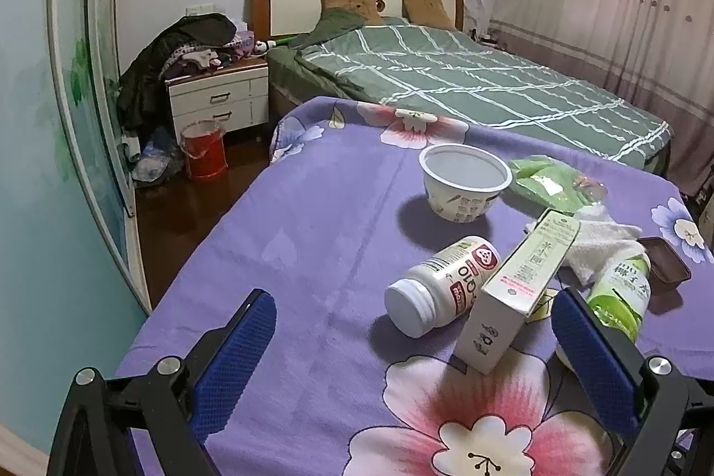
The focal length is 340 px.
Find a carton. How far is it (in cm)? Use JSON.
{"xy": [512, 291], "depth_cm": 17.7}
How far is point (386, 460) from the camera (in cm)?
15.0
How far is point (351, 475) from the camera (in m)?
0.14
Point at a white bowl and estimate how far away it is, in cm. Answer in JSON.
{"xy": [460, 167], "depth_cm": 37.4}
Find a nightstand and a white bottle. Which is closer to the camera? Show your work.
Nightstand: at (232, 96), depth ≈ 161.1 cm
White bottle: at (438, 289), depth ≈ 21.2 cm
Compare the depths: 21.2 < 161.1
Closer to the camera: white bottle
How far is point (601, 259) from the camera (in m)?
0.28
